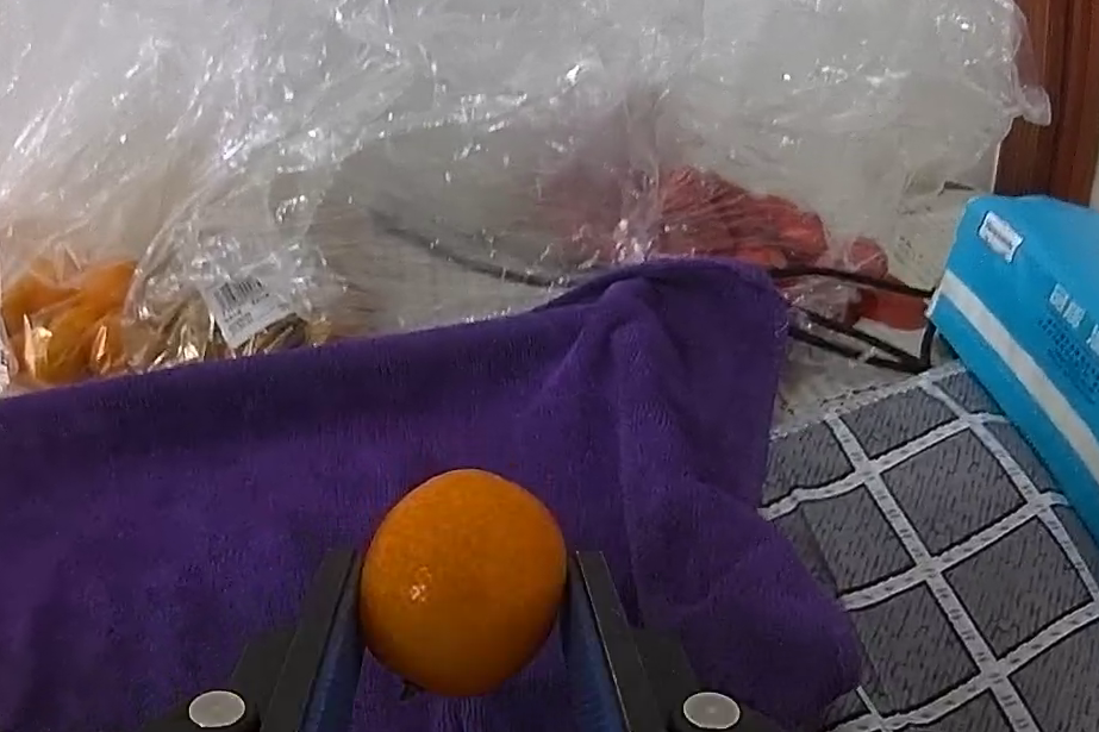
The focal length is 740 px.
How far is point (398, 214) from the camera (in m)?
0.27
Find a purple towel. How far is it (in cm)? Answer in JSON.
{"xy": [49, 565], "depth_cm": 22.1}
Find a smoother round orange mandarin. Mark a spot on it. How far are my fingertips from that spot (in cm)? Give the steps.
Where the fingertips would meet: pixel (470, 588), depth ≈ 12.9 cm
Smoother round orange mandarin: pixel (466, 565), depth ≈ 10.2 cm
Ahead = object depth - fingertip depth = 10.2 - 12.9 = -2.7 cm
Right of the fingertips ≈ -0.1 cm
Down from the fingertips ≈ -1.1 cm
Straight-line distance = √(ahead² + right² + down²) = √((-2.7)² + (-0.1)² + (-1.1)²) = 2.9 cm
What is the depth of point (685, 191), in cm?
29.6
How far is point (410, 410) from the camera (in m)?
0.25
